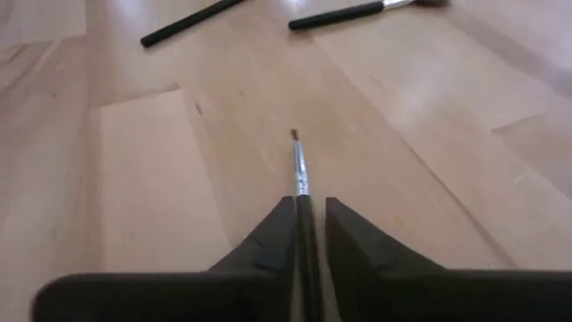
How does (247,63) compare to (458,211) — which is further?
(247,63)

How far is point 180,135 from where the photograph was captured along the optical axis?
10.5 centimetres

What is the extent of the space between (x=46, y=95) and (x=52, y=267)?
73 mm

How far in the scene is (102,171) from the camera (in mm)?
93

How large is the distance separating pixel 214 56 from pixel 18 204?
0.093 meters

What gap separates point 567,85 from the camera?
14.8cm

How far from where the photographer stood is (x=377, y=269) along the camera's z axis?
2.39 inches

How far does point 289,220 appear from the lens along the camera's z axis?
8.5 cm

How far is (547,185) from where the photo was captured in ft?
0.349

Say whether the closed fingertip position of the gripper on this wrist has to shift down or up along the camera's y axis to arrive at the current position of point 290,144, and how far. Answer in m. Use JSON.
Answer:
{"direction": "up", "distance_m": 0.025}

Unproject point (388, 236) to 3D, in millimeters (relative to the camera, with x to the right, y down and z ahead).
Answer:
(27, 19, 75)

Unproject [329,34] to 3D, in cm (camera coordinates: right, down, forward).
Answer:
(2.5, -6.9, 15.5)

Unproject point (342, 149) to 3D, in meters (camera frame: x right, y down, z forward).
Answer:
(0.022, -0.005, 0.107)

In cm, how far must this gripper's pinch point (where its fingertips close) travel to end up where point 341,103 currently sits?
4.7

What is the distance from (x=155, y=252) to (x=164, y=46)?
0.100m

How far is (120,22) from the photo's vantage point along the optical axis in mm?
144

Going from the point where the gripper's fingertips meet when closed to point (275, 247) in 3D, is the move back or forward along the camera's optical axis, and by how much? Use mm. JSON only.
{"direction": "back", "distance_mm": 41}

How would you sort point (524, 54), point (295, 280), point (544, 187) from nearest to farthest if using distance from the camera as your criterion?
1. point (295, 280)
2. point (544, 187)
3. point (524, 54)

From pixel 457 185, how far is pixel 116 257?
111 millimetres

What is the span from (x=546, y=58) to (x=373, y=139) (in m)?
0.132

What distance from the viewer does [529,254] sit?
91 mm

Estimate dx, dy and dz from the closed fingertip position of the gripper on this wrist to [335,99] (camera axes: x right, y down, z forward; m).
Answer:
(0.011, -0.045, 0.012)

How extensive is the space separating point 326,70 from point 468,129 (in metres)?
0.065

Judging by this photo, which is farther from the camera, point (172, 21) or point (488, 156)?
point (172, 21)

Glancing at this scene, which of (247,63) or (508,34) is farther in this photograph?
(508,34)

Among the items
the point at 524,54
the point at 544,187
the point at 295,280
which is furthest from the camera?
the point at 524,54

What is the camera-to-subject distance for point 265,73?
125 mm
